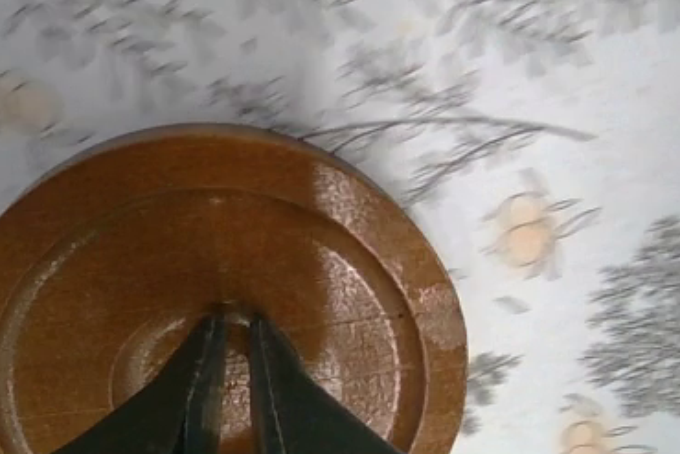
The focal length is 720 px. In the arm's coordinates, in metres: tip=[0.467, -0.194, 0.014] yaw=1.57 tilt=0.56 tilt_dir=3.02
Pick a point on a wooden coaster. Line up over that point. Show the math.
Wooden coaster: at (170, 223)
Where the gripper would land: (231, 320)
Error right in the picture ≈ -0.012 m
Error up in the picture ≈ 0.025 m
Picture right, in the arm's axes = (cos(yaw), sin(yaw)) = (cos(1.57), sin(1.57)) = (0.001, 1.000)
Picture up, in the arm's axes = (-sin(yaw), cos(yaw)) = (-1.000, 0.001)
Move = error right × picture right + error up × picture up = -0.012 × (0.001, 1.000) + 0.025 × (-1.000, 0.001) = (-0.025, -0.012) m
New position = tip + move = (0.467, -0.194) + (-0.025, -0.012) = (0.442, -0.206) m
Distance to move = √((-0.025)² + (-0.012)²) = 0.028 m
Lined up before moving (within 0.02 m)? 0.028 ≥ 0.02, so no
